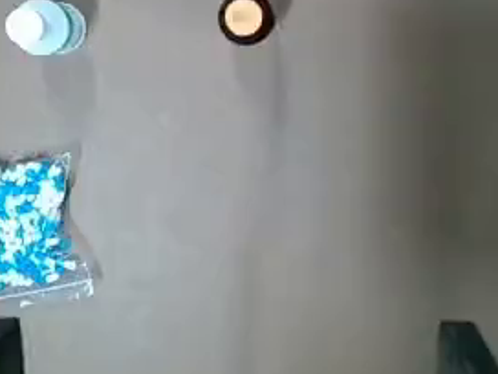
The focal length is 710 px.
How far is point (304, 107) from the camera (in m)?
0.651
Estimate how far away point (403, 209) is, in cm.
65.8
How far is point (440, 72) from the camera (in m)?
0.647
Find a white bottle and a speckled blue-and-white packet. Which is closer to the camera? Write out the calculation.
White bottle: pixel (43, 26), depth ≈ 55.4 cm
Speckled blue-and-white packet: pixel (35, 261), depth ≈ 65.6 cm
Comparison: 55.4 < 65.6
Closer to the camera: white bottle
